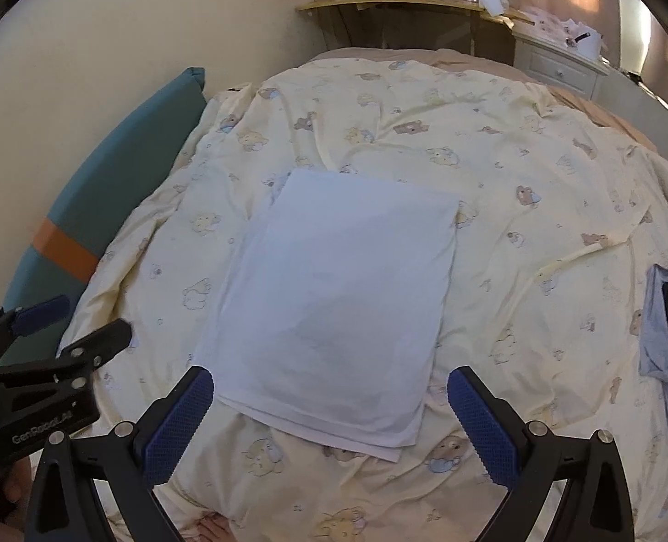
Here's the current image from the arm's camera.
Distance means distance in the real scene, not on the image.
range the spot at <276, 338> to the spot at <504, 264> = 31.4 cm
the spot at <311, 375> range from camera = 30.4 cm
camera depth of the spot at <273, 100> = 58.9 cm
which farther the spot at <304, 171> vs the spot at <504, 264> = the spot at <304, 171>
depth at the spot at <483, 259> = 33.9 cm
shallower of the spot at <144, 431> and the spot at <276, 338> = the spot at <144, 431>
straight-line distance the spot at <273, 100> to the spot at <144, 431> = 71.1 cm
